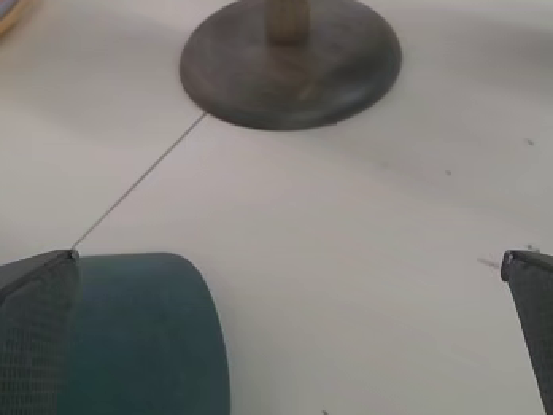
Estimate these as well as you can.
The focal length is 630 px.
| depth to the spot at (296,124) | 40.2 cm |
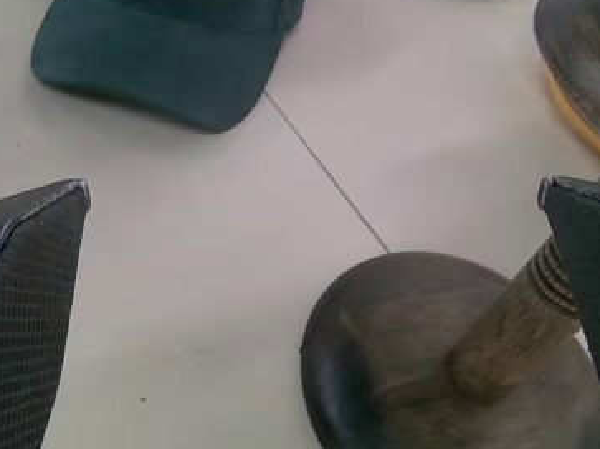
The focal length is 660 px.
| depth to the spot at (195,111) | 39.9 cm |
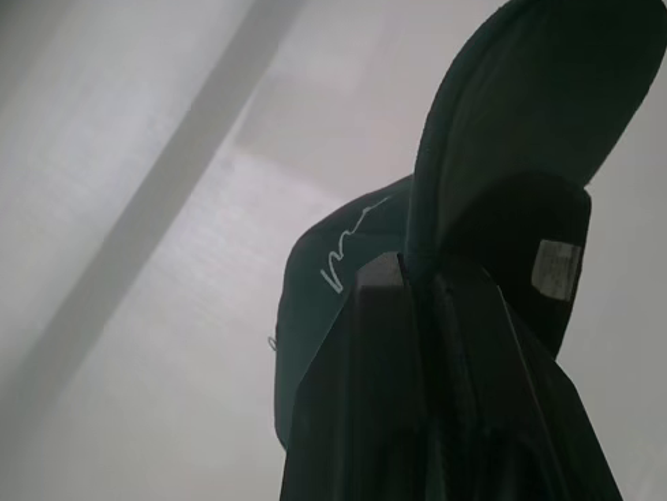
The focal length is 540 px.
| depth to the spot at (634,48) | 11.1 cm |
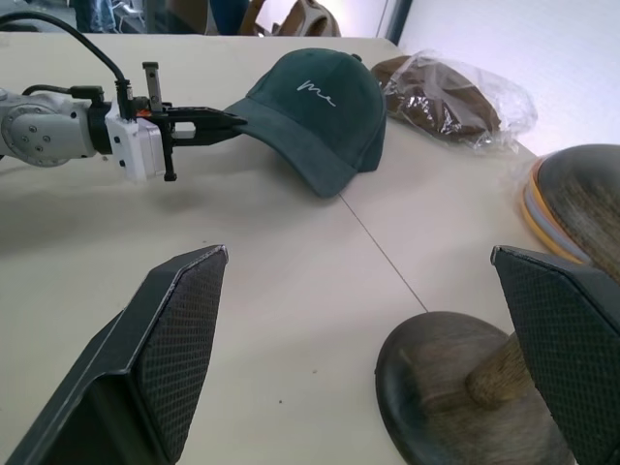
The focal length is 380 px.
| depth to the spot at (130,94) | 30.4 cm |
